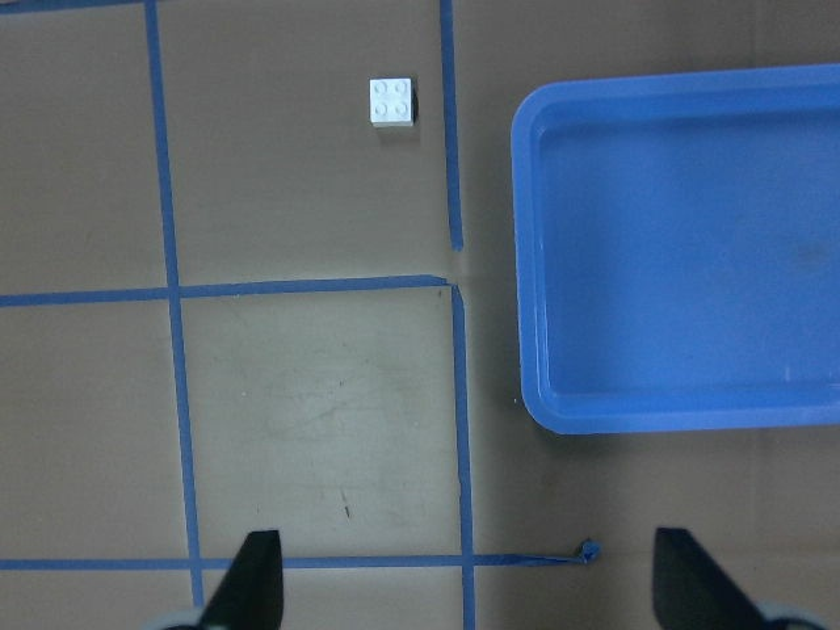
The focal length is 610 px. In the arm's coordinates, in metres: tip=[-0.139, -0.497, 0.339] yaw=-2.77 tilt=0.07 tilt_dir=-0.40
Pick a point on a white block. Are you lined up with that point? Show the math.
White block: pixel (391, 105)
Where the gripper would land: (462, 358)
Error right in the picture ≈ -0.053 m
Error up in the picture ≈ 0.205 m
Picture right, in the arm's axes = (cos(yaw), sin(yaw)) = (cos(-2.77), sin(-2.77)) = (-0.932, -0.363)
Picture up, in the arm's axes = (-sin(yaw), cos(yaw)) = (0.363, -0.932)
Move = error right × picture right + error up × picture up = -0.053 × (-0.932, -0.363) + 0.205 × (0.363, -0.932) = (0.124, -0.172) m
Target = tip + move = (-0.139, -0.497) + (0.124, -0.172) = (-0.015, -0.669) m
Distance to move = √(0.124² + (-0.172)²) = 0.212 m
Lined up (within 0.02 m)? 0.212 ≥ 0.02, so no
